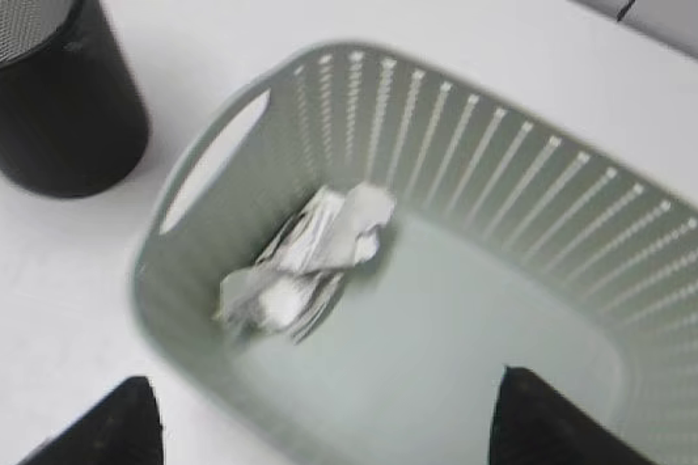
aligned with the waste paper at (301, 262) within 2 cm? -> No
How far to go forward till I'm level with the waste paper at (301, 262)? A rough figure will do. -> About 15 cm
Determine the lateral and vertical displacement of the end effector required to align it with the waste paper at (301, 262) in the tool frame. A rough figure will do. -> 1 cm left / 3 cm down
